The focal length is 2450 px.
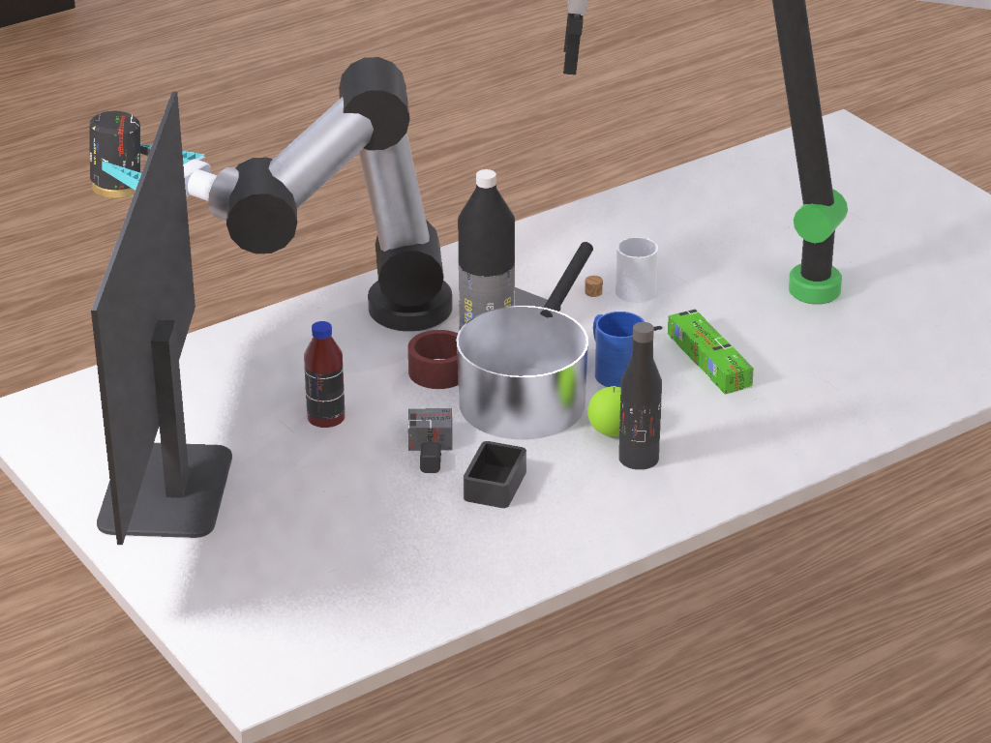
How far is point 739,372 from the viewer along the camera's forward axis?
3.785 meters

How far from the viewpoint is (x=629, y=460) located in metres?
3.627

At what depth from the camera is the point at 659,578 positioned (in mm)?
4773

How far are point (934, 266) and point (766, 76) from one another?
252.8 centimetres

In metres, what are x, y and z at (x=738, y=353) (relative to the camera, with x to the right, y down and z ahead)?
(0.379, -0.028, 3.825)

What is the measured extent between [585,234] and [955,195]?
0.668m

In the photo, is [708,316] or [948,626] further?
[948,626]

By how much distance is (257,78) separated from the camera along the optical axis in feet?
21.539

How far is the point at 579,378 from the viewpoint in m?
3.692

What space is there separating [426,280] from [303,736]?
96.6 cm

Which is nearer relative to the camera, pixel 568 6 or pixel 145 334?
pixel 145 334

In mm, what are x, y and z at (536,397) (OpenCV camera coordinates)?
(61, 38, 3654)

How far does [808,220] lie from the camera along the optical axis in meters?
3.940

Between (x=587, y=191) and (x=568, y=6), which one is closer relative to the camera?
(x=568, y=6)

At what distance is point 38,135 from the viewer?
20.667 feet

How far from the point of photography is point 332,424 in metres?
3.724

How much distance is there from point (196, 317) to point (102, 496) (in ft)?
6.610
